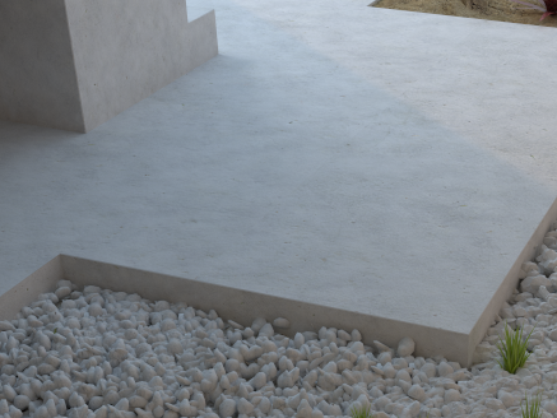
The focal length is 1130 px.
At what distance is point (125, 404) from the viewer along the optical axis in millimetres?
2627

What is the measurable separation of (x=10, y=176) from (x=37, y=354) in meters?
1.03

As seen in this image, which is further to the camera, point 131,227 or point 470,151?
point 470,151

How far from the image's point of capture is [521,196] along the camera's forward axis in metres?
3.43

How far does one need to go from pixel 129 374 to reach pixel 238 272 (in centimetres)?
48

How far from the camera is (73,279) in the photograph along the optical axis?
3.25 meters

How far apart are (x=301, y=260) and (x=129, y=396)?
670 mm

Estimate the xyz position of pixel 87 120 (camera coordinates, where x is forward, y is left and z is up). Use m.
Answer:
(4.04, 0.65, 0.29)

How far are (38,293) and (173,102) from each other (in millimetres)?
1314

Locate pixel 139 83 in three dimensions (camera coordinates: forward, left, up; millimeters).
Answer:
(4303, 498, 448)

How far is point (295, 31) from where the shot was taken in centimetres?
505

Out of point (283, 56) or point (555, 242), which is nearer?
point (555, 242)

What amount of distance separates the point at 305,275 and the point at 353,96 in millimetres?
1400

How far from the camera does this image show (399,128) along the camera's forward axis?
13.1 ft

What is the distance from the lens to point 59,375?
2750 mm

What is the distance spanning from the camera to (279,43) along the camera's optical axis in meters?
4.89

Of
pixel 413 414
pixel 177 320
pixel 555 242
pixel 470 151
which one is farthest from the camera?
pixel 470 151

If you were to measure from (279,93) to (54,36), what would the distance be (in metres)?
0.85

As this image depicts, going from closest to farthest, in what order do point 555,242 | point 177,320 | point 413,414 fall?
point 413,414
point 177,320
point 555,242

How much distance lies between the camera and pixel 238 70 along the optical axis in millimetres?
4600

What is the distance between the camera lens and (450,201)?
3.42m

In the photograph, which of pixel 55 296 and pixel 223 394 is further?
pixel 55 296

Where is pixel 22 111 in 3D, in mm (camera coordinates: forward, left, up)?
(4133, 880, 327)
